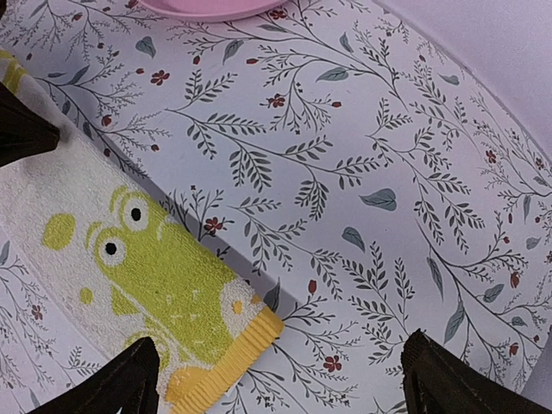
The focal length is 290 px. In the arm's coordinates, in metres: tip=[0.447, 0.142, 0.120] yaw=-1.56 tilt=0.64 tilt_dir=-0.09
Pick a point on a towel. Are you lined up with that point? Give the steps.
Towel: at (164, 276)
Spot straight below the gripper: (270, 313)
Offset right in the image ≈ -0.073 m
Offset up in the image ≈ 0.024 m
Image right, in the arm's axes = (cos(yaw), sin(yaw)) = (cos(-1.56), sin(-1.56)) = (0.011, -1.000)
Image up, in the arm's axes = (-sin(yaw), cos(yaw)) = (1.000, 0.011)
Move = offset right × image right + offset up × image up = -0.073 × (0.011, -1.000) + 0.024 × (1.000, 0.011) = (0.023, 0.073) m
Target = tip + move = (0.447, 0.142) + (0.023, 0.073) = (0.470, 0.215) m
Length of the move = √(0.023² + 0.073²) = 0.077 m
Lined up (within 0.02 m)? 0.077 ≥ 0.02, so no
